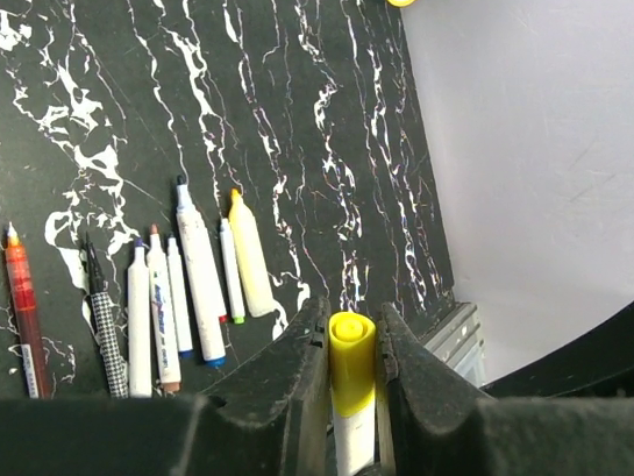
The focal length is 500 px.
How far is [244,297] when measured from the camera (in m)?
0.412

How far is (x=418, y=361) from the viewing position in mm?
93

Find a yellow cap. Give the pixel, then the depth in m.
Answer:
[350,361], 0.123 m

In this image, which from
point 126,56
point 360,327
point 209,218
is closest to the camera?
point 360,327

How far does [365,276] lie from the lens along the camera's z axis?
0.556 meters

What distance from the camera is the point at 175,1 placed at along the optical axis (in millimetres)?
390

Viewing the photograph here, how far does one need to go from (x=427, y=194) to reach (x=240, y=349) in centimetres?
39.8

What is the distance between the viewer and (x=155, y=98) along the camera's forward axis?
0.367 m

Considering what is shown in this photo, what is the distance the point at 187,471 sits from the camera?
35 millimetres

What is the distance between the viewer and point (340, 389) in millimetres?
129

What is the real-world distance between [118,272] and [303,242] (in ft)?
0.609

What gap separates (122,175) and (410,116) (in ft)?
1.452

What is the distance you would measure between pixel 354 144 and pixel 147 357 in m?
0.332

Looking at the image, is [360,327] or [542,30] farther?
[542,30]

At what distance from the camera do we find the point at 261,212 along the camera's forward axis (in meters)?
0.438

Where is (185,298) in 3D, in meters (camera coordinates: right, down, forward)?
(-0.091, 0.043, 0.359)

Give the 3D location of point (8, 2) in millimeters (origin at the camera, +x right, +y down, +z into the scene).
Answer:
(-172, -132, 298)

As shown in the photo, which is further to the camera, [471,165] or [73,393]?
[471,165]
